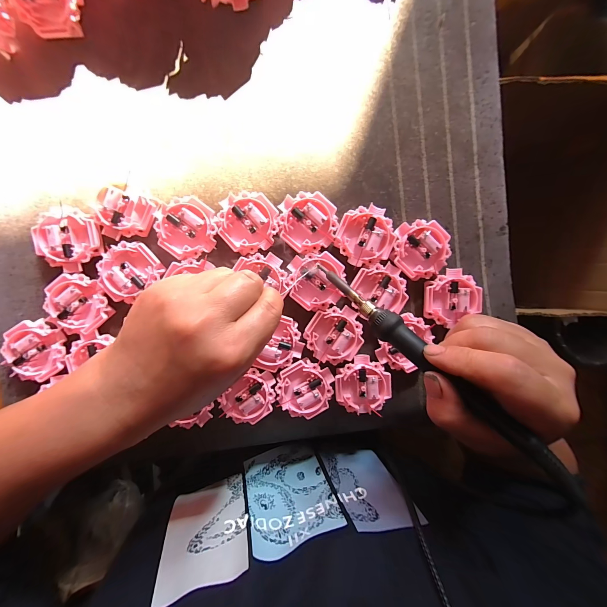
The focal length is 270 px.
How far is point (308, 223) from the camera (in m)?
0.243
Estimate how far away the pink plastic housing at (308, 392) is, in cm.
26.0
